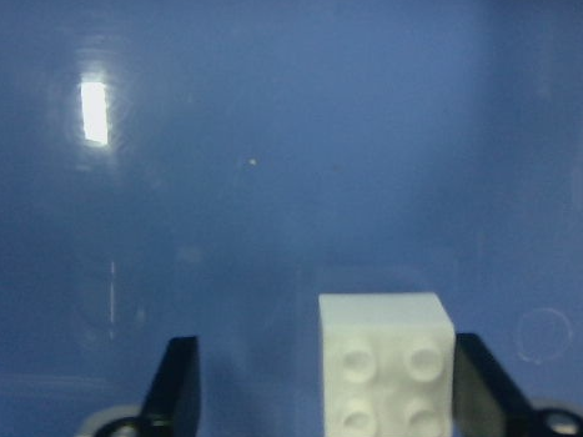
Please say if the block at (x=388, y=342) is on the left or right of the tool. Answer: Right
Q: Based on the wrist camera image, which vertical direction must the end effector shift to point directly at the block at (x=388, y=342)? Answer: Up
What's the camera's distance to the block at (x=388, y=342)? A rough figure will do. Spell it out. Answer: Fourteen centimetres
